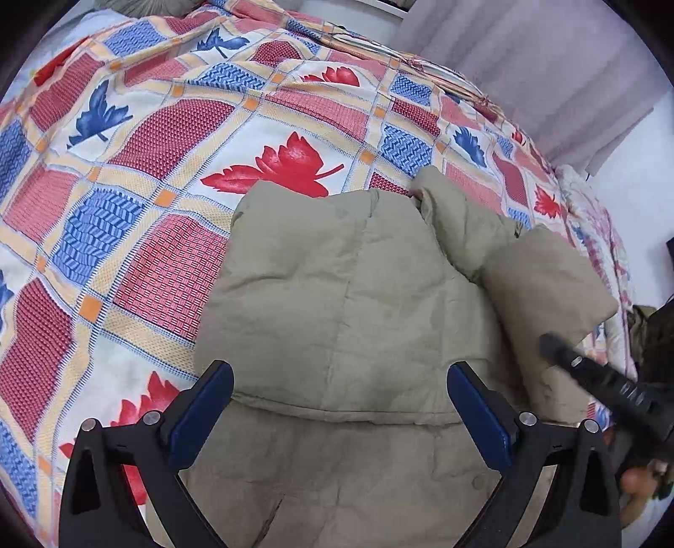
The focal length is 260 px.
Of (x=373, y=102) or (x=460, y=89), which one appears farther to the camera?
(x=460, y=89)

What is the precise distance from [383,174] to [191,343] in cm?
30.1

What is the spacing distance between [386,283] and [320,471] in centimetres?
15.1

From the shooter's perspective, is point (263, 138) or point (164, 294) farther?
point (263, 138)

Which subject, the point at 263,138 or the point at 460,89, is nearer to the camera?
the point at 263,138

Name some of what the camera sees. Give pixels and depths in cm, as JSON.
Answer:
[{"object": "patchwork bedspread", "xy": [169, 139], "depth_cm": 21.2}, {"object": "jacket", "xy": [350, 304], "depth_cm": 18.9}]

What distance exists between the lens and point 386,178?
0.326 meters

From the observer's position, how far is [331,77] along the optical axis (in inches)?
13.54

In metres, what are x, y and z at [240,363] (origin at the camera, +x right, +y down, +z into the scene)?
(-0.062, 0.048, 0.150)

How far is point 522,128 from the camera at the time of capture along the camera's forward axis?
2.265ft

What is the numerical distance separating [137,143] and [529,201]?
0.728 metres

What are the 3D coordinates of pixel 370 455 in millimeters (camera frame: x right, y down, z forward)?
(22, 120, 157)

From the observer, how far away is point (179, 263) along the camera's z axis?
18.0 cm

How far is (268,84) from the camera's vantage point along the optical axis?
28.6 cm

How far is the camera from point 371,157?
1.044 feet

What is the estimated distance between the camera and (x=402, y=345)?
0.634ft

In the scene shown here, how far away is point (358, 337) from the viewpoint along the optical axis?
0.595 feet

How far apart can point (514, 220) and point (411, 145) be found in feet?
0.673
